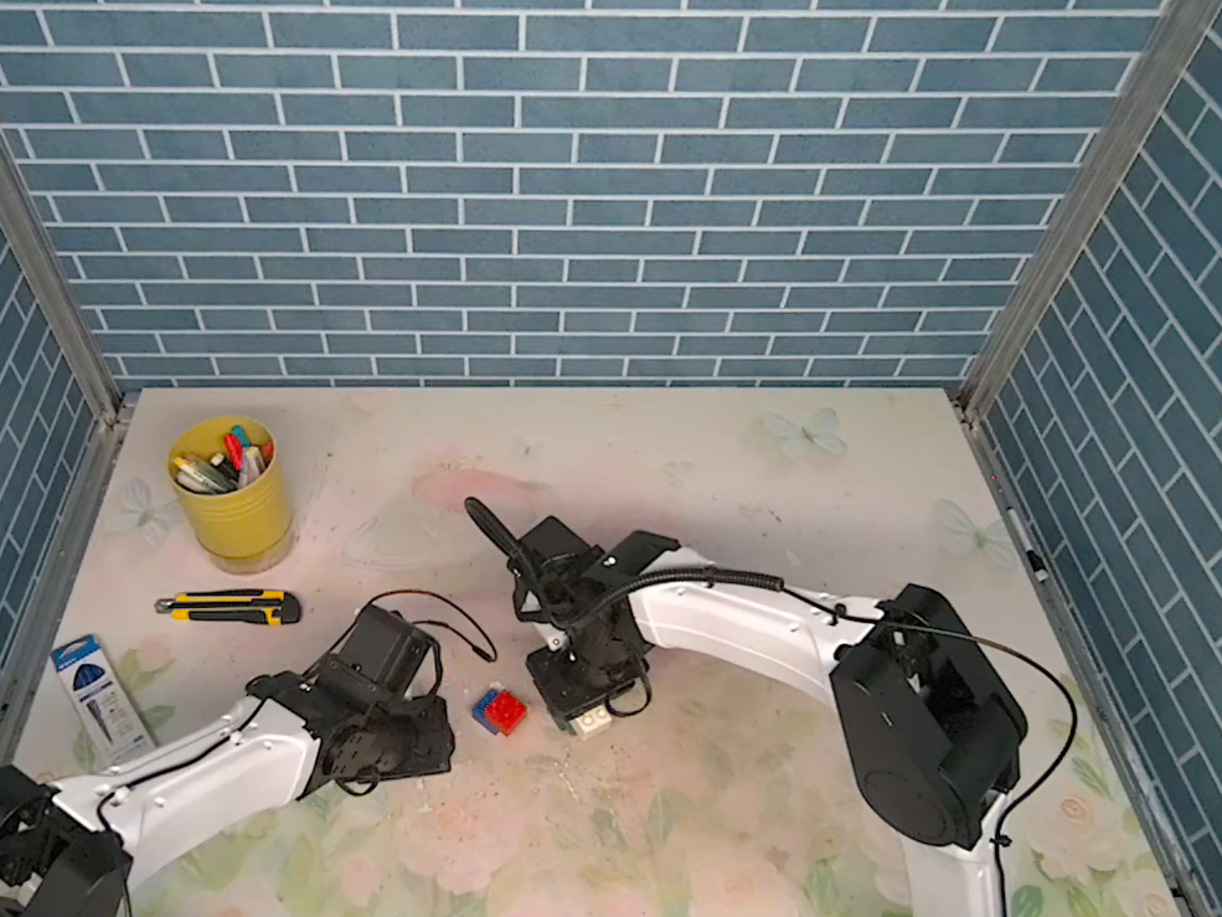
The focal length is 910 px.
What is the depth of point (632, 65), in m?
0.92
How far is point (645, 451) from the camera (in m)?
1.19
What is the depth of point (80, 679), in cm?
95.6
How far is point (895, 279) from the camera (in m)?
1.13
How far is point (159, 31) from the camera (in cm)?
89.3
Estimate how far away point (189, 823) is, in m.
0.52
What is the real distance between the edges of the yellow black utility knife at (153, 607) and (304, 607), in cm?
17.1
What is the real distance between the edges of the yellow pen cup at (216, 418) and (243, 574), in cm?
17.8
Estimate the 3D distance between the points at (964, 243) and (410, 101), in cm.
67.2
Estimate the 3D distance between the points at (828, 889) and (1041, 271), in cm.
76.0
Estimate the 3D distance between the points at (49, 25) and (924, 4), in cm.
84.8
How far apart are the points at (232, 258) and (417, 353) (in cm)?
26.0
